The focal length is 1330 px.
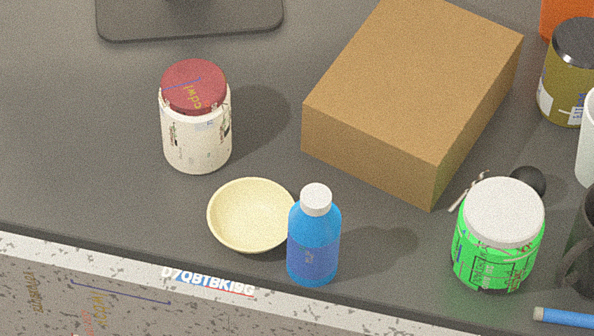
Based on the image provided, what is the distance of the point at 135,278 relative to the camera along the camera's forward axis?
41.13 inches

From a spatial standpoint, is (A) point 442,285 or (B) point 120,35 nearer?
(A) point 442,285

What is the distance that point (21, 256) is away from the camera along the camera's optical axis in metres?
1.05

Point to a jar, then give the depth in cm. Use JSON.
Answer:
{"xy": [497, 235], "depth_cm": 127.8}

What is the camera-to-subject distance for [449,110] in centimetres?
138.6

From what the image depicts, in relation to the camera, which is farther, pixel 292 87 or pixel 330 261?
pixel 292 87

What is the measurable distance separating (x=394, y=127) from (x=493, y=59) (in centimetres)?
14.5

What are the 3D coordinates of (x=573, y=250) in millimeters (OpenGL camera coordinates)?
(266, -79, -1280)

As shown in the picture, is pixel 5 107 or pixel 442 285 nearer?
pixel 442 285

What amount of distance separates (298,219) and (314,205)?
29 mm

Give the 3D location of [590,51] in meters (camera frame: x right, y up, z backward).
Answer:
(0.310, 0.123, -1.404)

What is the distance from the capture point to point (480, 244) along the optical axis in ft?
4.24

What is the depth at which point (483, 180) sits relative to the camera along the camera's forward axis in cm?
131.6

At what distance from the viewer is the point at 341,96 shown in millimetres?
1393

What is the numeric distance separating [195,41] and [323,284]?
35.8 cm

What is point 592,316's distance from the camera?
1326 mm

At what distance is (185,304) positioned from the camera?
1.05m

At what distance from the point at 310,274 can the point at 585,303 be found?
0.921 ft
